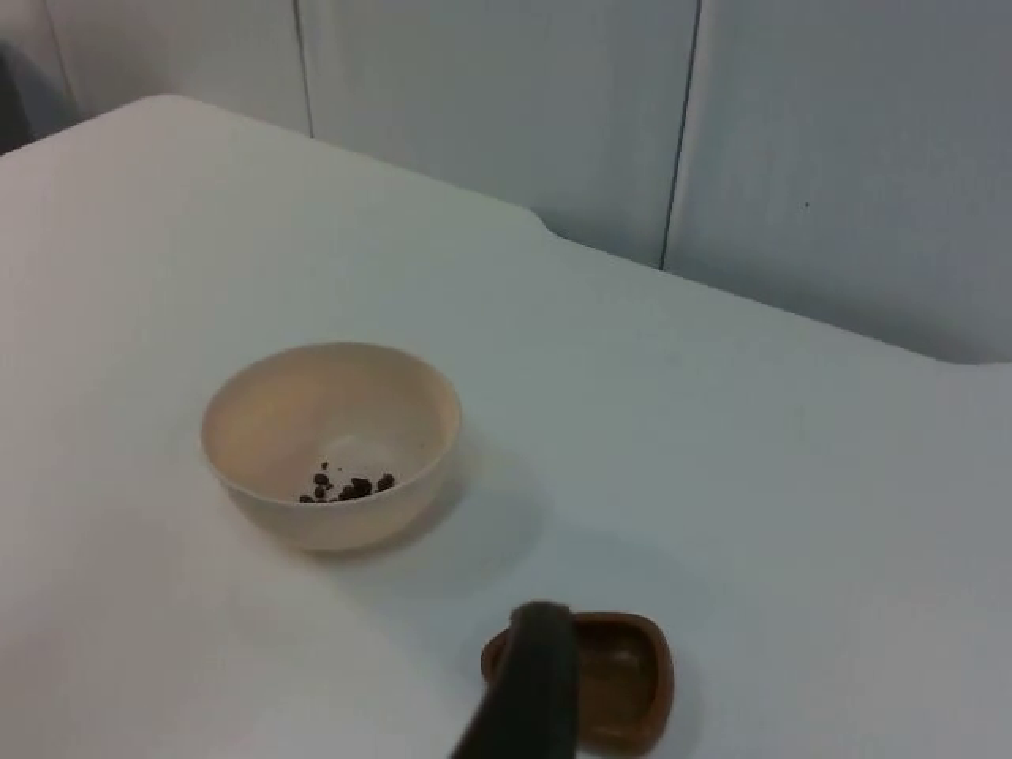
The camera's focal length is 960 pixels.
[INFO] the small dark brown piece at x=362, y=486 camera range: 0.60 metres.
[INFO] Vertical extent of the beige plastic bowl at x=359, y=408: 0.07 metres.
